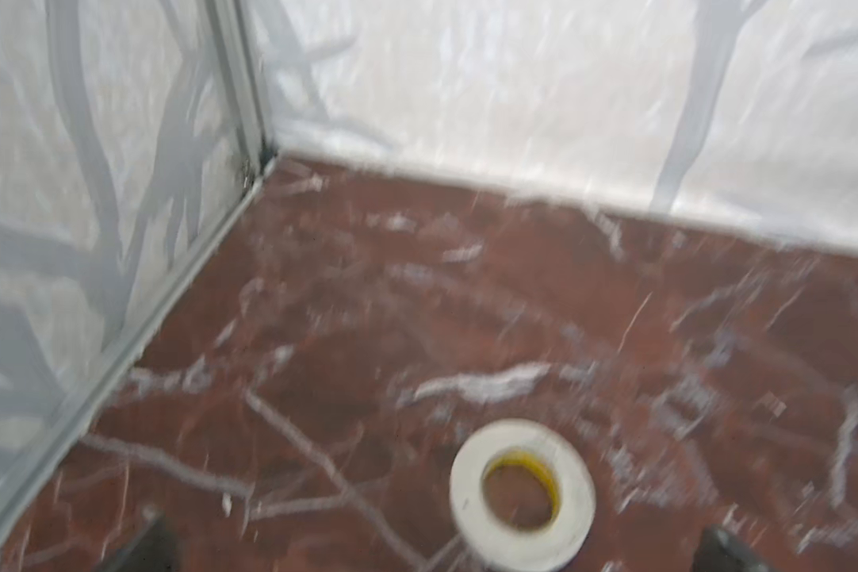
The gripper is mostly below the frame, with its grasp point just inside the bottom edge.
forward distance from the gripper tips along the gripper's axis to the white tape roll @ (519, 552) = 10.9 cm
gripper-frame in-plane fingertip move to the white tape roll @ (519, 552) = 4.6 cm right; 14.9 cm down
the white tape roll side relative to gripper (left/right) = right
